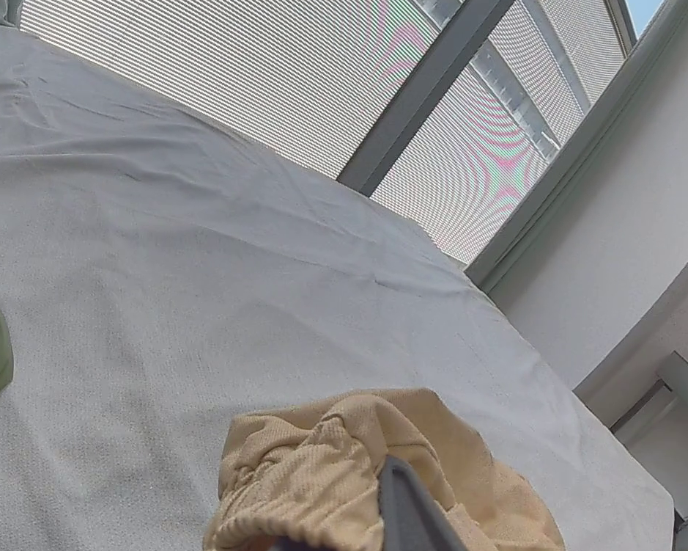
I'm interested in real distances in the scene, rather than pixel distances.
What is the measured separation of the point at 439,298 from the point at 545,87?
1394 millimetres

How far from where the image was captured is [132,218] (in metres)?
0.416

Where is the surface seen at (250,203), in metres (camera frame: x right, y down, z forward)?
(-0.175, -0.134, 0.695)

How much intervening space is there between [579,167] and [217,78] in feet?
6.103

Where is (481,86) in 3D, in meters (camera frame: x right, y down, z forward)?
(0.582, -0.800, 1.444)

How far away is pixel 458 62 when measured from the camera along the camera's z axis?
1292 millimetres

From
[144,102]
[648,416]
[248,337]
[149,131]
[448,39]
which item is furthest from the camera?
[648,416]

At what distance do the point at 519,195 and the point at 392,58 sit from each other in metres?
1.111

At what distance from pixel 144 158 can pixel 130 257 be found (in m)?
0.280

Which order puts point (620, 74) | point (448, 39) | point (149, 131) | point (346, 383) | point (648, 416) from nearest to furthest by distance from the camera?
point (346, 383), point (149, 131), point (448, 39), point (620, 74), point (648, 416)

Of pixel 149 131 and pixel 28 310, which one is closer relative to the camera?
pixel 28 310

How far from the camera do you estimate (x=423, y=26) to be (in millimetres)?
1278

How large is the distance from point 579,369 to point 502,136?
49.00 inches

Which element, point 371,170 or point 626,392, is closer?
point 371,170

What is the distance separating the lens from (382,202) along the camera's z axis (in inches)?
63.28

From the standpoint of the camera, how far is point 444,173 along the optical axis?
1653 mm

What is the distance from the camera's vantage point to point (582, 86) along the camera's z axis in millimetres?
1698

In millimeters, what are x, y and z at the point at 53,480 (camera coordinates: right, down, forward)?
(-167, 118, 171)

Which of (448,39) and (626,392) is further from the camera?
(626,392)

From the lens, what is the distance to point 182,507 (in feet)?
0.693

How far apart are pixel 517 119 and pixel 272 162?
1.279 m

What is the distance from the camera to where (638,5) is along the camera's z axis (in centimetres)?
149.3

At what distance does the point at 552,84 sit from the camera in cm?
160.2
